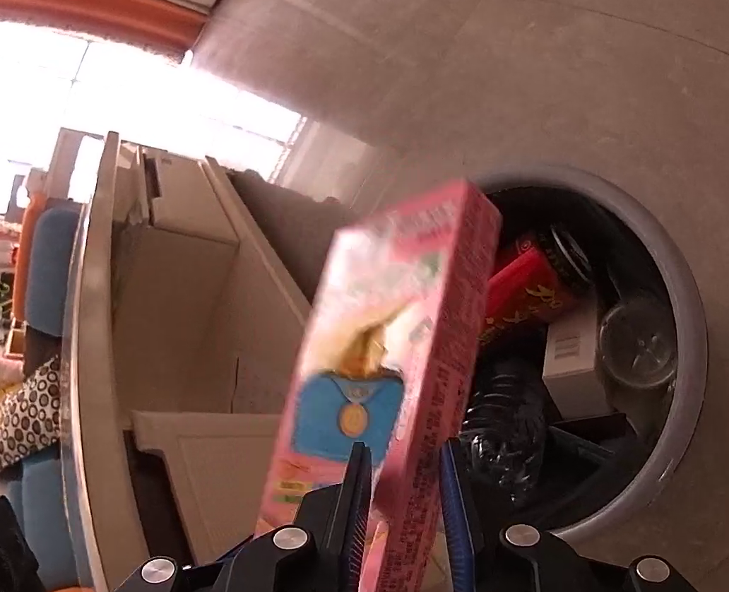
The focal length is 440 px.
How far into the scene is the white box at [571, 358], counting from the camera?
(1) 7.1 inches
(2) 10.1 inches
2
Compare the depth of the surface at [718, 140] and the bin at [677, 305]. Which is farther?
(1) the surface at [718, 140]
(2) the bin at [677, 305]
1
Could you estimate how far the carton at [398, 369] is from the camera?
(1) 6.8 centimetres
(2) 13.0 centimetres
2
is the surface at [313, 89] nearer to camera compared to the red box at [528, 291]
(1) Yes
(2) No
2
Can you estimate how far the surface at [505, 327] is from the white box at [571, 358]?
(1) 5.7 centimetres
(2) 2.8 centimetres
1
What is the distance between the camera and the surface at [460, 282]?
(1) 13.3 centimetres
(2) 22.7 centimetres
1
